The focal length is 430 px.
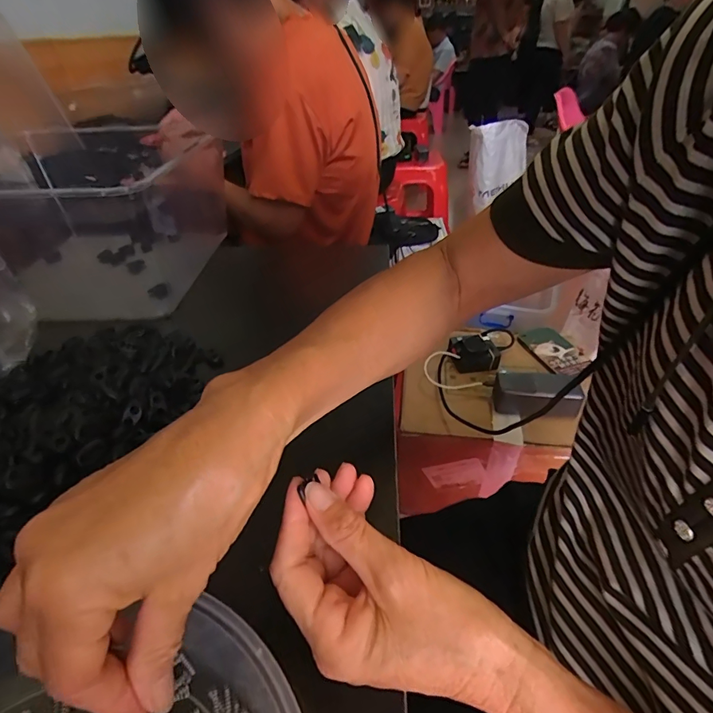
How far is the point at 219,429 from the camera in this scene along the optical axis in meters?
0.17

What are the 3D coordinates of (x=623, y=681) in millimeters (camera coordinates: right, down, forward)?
(149, 182, 240)

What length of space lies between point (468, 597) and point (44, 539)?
0.17 metres

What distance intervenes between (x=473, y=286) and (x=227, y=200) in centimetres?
51.7

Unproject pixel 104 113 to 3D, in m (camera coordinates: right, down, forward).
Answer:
(-0.654, -0.631, 1.114)

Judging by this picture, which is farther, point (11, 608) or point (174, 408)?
point (174, 408)

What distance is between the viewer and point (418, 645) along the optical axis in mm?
180

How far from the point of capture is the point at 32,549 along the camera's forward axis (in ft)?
0.47

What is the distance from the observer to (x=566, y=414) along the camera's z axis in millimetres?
700

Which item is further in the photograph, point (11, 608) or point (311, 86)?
point (311, 86)

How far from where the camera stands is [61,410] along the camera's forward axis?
1.005ft

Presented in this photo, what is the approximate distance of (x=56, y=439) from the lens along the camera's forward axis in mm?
281

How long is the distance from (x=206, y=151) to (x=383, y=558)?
88.8 cm

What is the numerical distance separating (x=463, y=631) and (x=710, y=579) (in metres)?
0.12

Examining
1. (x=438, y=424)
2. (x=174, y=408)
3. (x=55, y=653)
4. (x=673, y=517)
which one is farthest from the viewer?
(x=438, y=424)

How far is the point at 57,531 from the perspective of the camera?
5.75 inches

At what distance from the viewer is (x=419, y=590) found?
0.19 meters

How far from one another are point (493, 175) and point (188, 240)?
142.6cm

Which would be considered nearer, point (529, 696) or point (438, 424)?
point (529, 696)

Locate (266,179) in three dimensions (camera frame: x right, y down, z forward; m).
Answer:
(-0.145, -0.285, 0.692)

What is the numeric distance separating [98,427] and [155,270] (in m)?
0.34

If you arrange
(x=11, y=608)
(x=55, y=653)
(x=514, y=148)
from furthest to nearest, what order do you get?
(x=514, y=148) → (x=11, y=608) → (x=55, y=653)

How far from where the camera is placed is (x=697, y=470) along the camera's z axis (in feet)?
0.66
